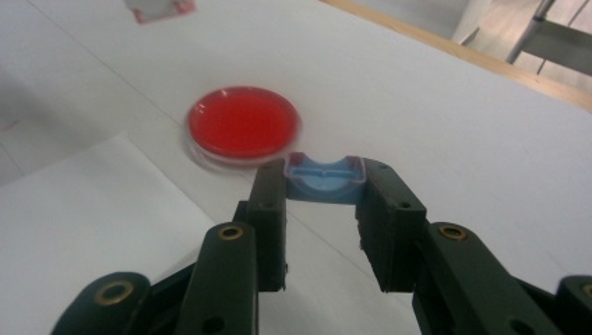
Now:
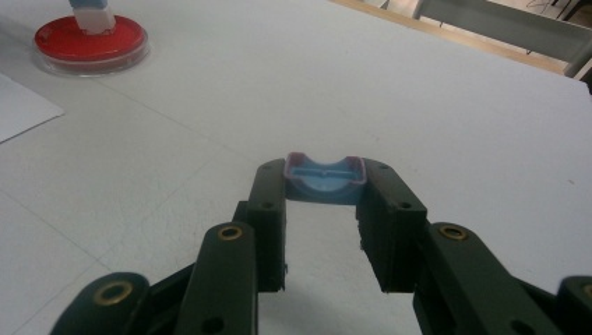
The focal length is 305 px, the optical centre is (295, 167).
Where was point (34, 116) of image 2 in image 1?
[189, 236]
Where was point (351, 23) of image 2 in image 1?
[518, 103]
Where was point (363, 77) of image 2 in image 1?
[563, 198]
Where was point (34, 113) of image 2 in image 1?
[189, 231]
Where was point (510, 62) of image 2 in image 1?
out of view
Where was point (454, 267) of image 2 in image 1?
on the gripper
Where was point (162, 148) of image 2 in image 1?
[343, 310]
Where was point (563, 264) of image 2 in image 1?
out of view
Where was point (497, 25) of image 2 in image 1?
out of view
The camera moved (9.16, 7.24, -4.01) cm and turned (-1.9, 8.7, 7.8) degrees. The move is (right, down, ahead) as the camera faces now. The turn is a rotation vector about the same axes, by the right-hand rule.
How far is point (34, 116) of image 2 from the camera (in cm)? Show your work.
In image 1: (189, 236)
Lens distortion: small
With the camera's turn undone = (189, 236) rotated by (1.9, -8.7, -7.8) degrees = (146, 247)
Disparity in y = 247 − 116 = 131 px
Pixels from centre = 247 − 167 = 80 px
Depth = (focal length × move down − pixels from centre × move ahead) ÷ disparity = (305 × 7.24 − 80 × (-4.01)) ÷ 131 = (2208.2 − (-320.8)) ÷ 131 = 2529 ÷ 131 = 19.3 cm
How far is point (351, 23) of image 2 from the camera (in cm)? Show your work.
In image 1: (518, 103)
Lens distortion: small
With the camera's turn undone = (518, 103) rotated by (1.9, -8.7, -7.8) degrees = (445, 74)
Disparity in x = 445 − 351 = 94 px
Pixels from centre = 445 − 295 = 150 px
Depth = (focal length × move right − pixels from centre × move ahead) ÷ disparity = (305 × 9.16 − 150 × (-4.01)) ÷ 94 = (2793.8 − (-601.5)) ÷ 94 = 3395.3 ÷ 94 = 36.1 cm
